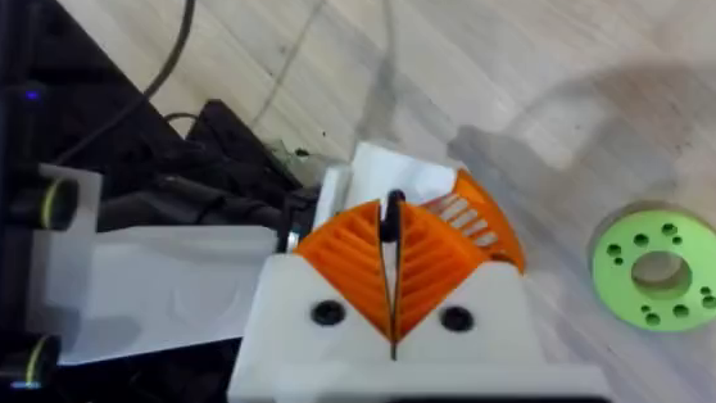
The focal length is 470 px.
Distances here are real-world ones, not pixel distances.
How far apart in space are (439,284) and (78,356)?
152 millimetres

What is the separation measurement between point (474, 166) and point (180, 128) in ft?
1.053

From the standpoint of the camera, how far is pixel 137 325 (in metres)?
0.209

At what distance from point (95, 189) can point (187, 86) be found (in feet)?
1.145

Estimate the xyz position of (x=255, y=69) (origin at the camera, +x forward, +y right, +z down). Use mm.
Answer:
(463, -99, -129)

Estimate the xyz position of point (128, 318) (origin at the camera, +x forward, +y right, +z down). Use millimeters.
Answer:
(206, -98, 50)

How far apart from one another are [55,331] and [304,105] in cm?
30.0

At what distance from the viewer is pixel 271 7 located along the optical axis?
0.442 m

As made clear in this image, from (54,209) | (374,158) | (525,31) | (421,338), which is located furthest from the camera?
(525,31)

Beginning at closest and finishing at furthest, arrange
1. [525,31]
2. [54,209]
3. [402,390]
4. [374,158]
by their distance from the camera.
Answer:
[402,390] → [54,209] → [374,158] → [525,31]

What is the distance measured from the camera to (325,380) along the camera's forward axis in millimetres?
116

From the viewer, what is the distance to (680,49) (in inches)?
12.15

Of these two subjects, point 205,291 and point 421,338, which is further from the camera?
point 205,291

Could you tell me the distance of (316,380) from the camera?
0.116 metres

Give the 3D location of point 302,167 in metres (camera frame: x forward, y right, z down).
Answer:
(0.462, -0.054, -0.033)

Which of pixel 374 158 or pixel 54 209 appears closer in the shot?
pixel 54 209

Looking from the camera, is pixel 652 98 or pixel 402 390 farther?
pixel 652 98

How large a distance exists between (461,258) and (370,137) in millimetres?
272

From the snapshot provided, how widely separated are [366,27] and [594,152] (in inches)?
8.41

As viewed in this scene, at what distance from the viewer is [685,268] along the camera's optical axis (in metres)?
0.328

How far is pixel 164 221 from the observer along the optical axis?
0.265m

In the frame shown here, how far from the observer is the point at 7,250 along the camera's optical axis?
17.0 cm

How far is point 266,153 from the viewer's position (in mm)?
467
